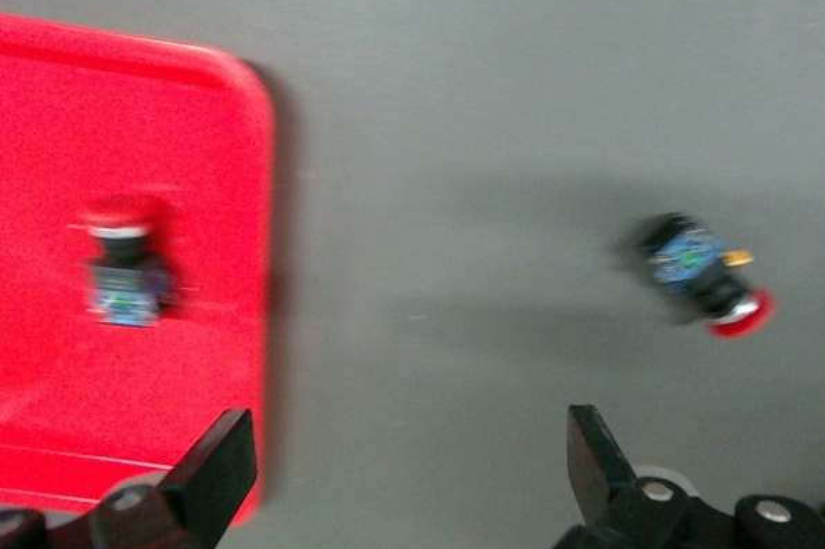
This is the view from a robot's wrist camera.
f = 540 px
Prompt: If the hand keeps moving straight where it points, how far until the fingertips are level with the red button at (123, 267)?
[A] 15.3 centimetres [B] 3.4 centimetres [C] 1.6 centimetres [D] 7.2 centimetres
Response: A

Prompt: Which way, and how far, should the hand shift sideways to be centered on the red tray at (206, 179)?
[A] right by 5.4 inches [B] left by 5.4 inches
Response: B

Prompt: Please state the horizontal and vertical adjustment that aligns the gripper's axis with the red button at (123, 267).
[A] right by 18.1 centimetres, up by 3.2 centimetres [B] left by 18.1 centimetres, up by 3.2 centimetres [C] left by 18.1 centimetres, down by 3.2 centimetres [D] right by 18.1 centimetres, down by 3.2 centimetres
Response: B

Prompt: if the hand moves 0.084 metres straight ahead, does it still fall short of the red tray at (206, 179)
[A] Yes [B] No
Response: A

